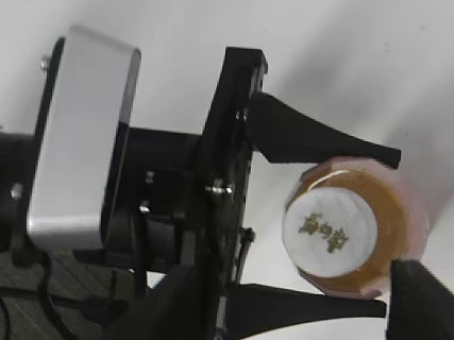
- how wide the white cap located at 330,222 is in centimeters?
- 3.1 centimeters.
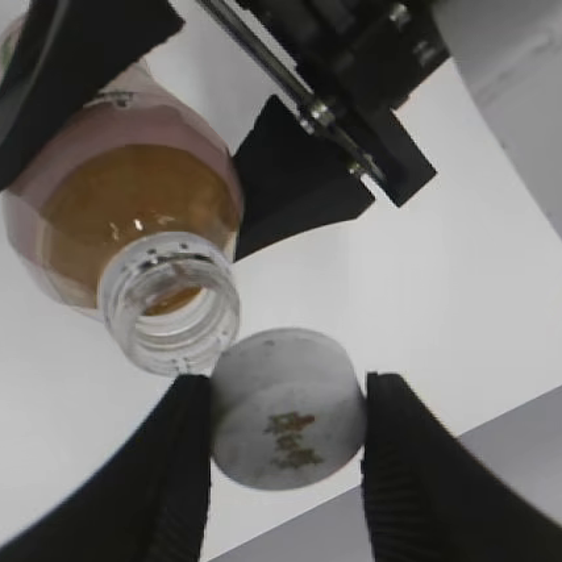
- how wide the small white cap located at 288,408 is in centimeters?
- 2.5 centimeters.
